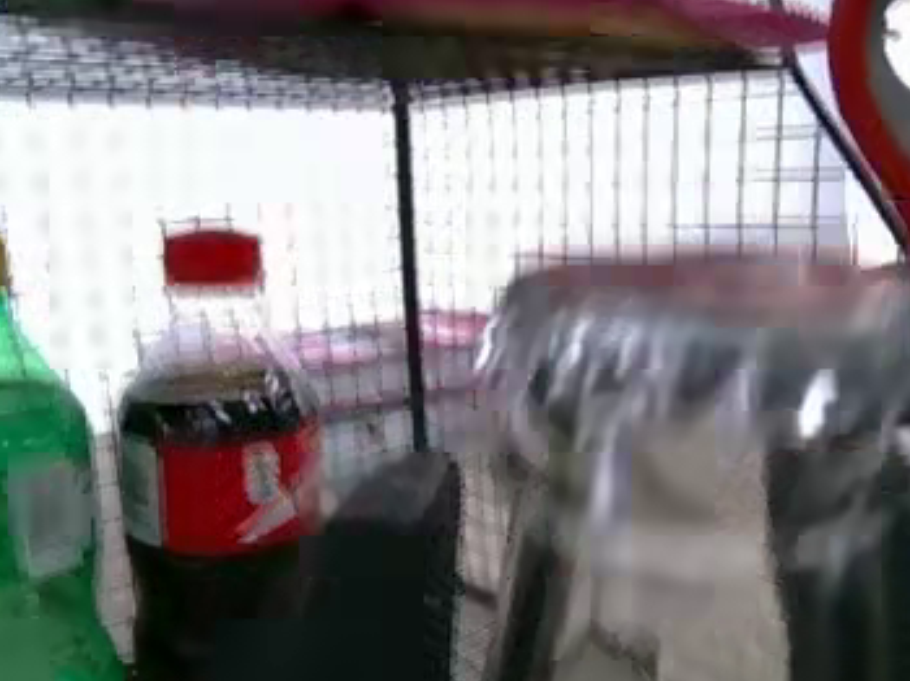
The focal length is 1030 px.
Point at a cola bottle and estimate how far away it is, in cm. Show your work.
Pixel: (222, 495)
Edges: (120, 480), (318, 480)
Apparent size = 318 - 120 = 198 px
Real size ≈ 6.1 cm
Distance from the camera = focal length × real size / apparent size = 1030 × 6.1 / 198 = 31.7 cm
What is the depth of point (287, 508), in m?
0.331
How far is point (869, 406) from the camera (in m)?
0.084
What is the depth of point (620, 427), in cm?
8.3
